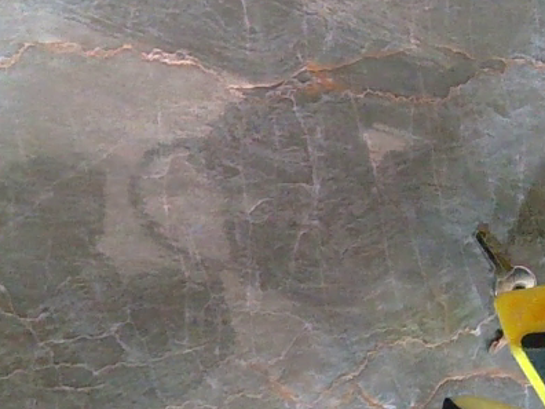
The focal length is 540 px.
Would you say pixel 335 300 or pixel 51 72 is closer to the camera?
pixel 51 72

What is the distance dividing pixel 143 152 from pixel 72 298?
0.133ft

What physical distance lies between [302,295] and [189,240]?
0.121 ft

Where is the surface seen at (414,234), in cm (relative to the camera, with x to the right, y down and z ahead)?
(4.4, 0.9, 17.0)

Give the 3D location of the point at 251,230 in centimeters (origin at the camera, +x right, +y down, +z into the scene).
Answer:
(-0.6, 0.7, 14.9)

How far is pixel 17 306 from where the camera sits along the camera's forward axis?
0.410 ft

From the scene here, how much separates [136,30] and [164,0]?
0.011 m

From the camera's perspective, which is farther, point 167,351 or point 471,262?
point 471,262

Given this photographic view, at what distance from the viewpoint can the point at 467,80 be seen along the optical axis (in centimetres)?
17.8

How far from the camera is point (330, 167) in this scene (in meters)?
0.159

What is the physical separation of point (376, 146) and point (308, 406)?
7.9 centimetres

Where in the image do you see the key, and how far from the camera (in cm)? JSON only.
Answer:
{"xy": [504, 273], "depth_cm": 18.5}

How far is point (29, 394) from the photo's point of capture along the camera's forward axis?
0.413 feet

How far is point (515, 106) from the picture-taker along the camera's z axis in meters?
0.186

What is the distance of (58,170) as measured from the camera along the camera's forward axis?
0.129 meters

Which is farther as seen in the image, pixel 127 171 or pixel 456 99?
pixel 456 99

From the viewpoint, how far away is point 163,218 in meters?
0.139

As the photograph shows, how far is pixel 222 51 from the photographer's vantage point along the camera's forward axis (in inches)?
5.73
